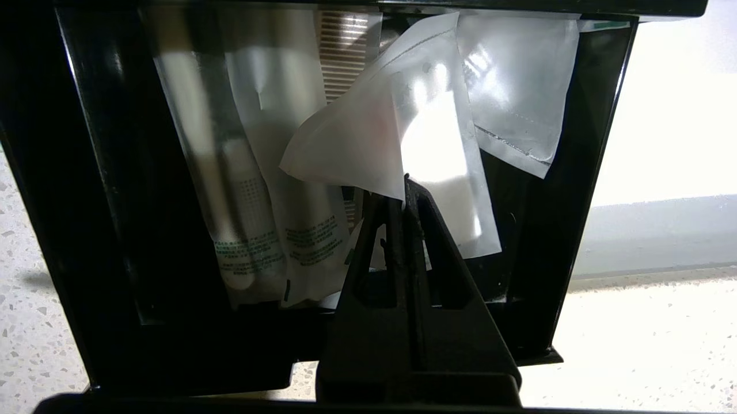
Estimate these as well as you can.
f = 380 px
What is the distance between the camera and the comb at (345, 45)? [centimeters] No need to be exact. Around 15 centimeters.
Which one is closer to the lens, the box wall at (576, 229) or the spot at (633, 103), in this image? The nearer one is the box wall at (576, 229).
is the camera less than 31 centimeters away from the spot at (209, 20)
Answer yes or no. yes
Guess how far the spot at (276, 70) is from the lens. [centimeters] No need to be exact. About 14 centimeters from the camera.
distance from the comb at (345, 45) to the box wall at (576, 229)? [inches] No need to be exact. I'd say 5 inches.
